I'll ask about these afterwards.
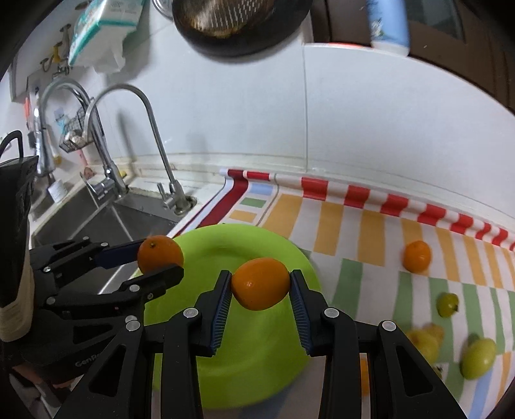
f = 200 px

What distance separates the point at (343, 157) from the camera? Approx. 0.276 meters.
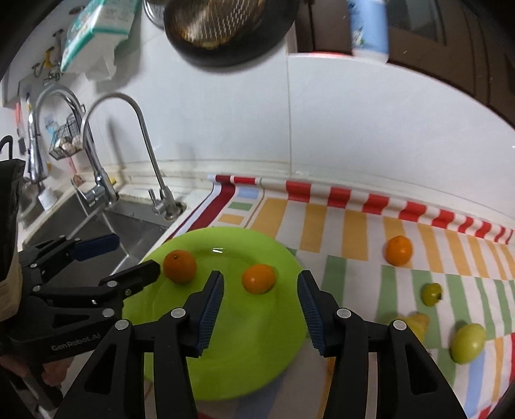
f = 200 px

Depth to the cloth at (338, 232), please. Approx. 0.277 meters.
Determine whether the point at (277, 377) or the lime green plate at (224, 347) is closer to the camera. The point at (277, 377).
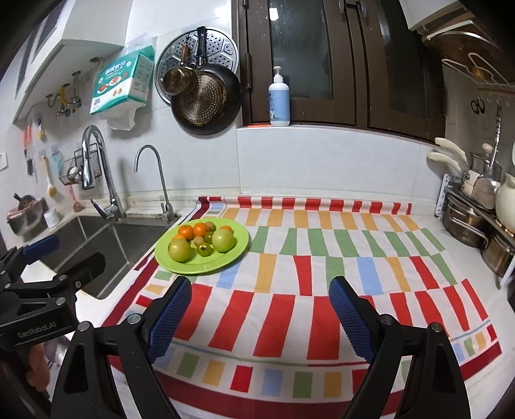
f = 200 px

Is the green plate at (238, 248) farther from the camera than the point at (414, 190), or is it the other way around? The point at (414, 190).
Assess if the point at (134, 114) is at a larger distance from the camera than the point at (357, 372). Yep.
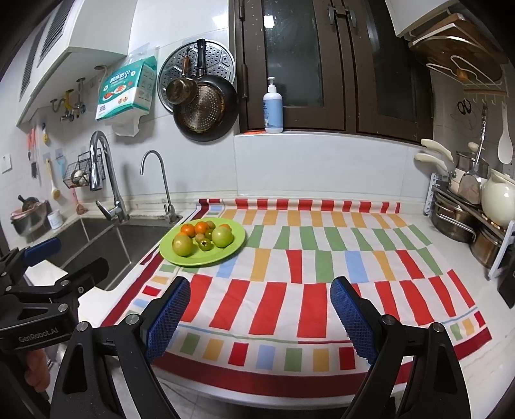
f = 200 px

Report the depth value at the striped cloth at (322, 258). Approx. 0.411 meters.
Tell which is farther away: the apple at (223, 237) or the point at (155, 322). The apple at (223, 237).
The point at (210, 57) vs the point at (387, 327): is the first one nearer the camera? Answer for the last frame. Nope.
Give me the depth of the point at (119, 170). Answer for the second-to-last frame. Approx. 0.657 meters.
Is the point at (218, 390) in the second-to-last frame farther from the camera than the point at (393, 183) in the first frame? Nope.
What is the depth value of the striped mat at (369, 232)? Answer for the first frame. Approx. 0.251 meters.
